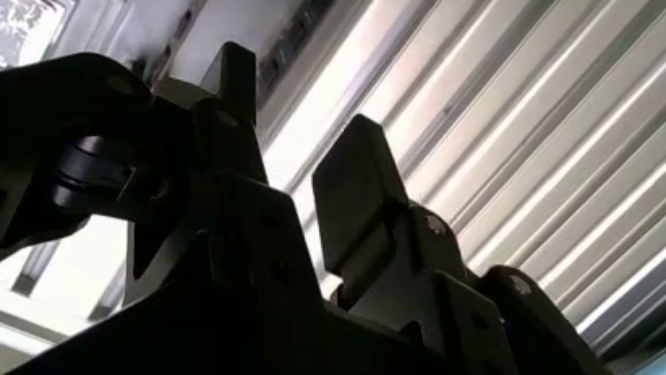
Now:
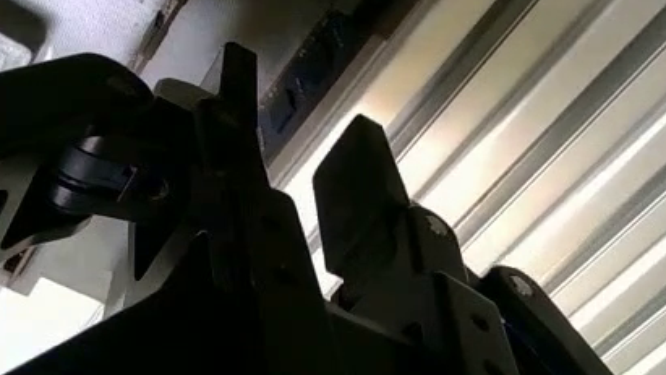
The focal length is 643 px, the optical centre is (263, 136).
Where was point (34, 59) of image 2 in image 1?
[124, 7]
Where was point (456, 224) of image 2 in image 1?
[427, 128]
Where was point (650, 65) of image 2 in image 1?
[559, 1]
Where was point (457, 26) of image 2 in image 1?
out of view
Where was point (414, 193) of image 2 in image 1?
[394, 104]
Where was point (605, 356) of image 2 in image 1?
[550, 236]
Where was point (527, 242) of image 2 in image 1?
[481, 141]
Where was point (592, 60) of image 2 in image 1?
out of view
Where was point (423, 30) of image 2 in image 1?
out of view
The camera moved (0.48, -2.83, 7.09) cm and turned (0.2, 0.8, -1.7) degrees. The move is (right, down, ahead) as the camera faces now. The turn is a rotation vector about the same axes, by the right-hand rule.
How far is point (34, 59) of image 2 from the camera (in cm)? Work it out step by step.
Same point in image 1: (124, 7)
Lens distortion: small
With the camera's turn undone = (124, 7) rotated by (-0.2, -0.8, 1.7) degrees = (119, 5)
Parallax in x = 119 − 34 = 85 px
Pixels from centre = 119 − 263 = -144 px
Depth = (focal length × move right − pixels from centre × move ahead) / parallax = (643 × 0.48 − (-144) × 7.09) / 85 = (308.64 − (-1020.96)) / 85 = 1329.6 / 85 = 15.6 cm
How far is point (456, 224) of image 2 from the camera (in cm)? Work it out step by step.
Same point in image 1: (427, 128)
Lens distortion: small
With the camera's turn undone = (427, 128) rotated by (-0.2, -0.8, 1.7) degrees = (418, 135)
Parallax in y = 135 − 224 = -89 px
Pixels from centre = 135 − 136 = -1 px
Depth = (focal length × move down − pixels from centre × move ahead) / parallax = (643 × (-2.83) − (-1) × 7.09) / (-89) = (-1819.69 − (-7.09)) / (-89) = -1812.6 / (-89) = 20.4 cm
